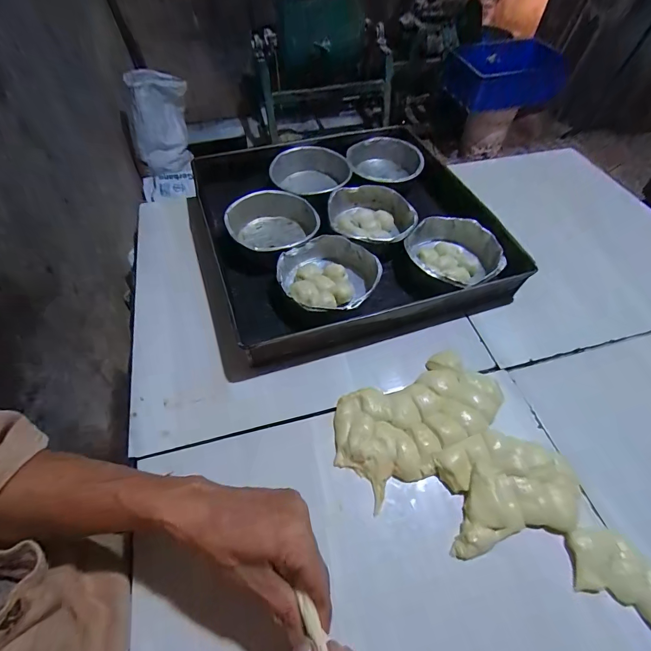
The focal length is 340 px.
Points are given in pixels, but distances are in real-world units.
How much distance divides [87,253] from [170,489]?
3.636 ft

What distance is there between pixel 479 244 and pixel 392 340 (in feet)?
0.818

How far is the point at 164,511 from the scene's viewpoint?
27.2cm

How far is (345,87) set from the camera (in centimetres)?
244.7

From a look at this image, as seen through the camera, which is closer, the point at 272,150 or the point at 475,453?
the point at 475,453

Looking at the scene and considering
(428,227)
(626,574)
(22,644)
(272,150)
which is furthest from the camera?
(272,150)

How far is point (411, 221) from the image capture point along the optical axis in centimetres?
62.4

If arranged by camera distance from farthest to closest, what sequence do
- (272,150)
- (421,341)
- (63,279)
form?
(63,279)
(272,150)
(421,341)

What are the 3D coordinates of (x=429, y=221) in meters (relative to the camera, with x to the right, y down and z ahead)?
(0.184, -0.184, 0.610)

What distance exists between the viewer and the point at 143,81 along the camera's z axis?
5.296ft

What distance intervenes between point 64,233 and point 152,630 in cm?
111.7

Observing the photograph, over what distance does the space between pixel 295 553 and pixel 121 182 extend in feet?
4.735

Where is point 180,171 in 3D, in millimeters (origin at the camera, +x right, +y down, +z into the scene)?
(-768, -820, 1831)

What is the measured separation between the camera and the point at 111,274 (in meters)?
1.185

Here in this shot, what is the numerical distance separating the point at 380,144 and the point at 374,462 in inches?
26.48

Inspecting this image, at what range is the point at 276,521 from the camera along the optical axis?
26.4cm

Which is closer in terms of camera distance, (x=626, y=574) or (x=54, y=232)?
(x=626, y=574)

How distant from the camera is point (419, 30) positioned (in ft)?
7.133

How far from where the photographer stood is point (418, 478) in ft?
1.320

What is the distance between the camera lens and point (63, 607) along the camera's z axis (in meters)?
0.262

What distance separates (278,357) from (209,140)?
199.2cm

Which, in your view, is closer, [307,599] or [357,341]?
[307,599]

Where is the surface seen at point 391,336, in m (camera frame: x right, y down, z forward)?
(0.099, 0.017, 0.518)
